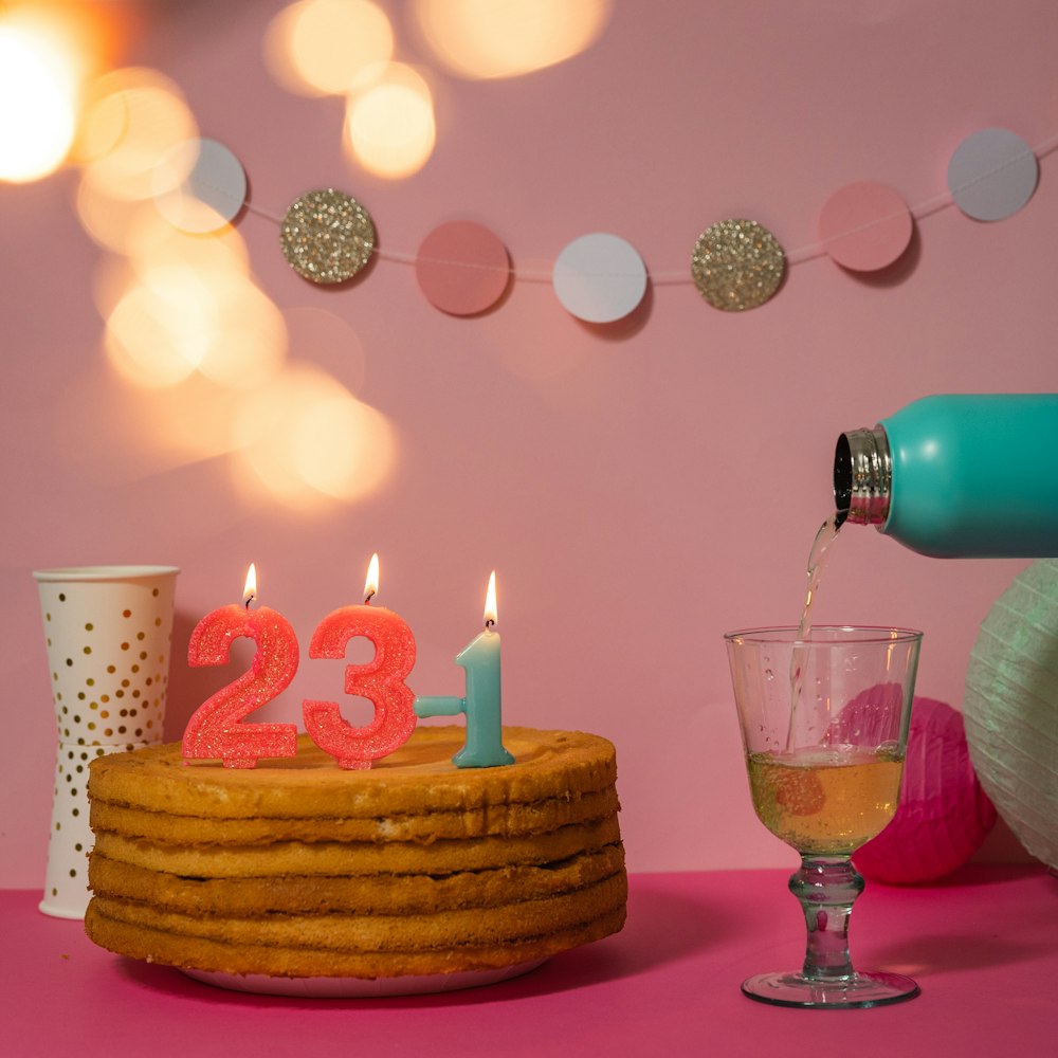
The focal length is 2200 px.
- In the real world, how long is the golden brown cake near (356,860), in m?
- Roughly 0.210 meters
- In the real world, how long is the wine glass, in m?
- Roughly 0.149 meters
- Could you tell me the width of the paper garland near (613,261), in m?
- Roughly 0.041 meters
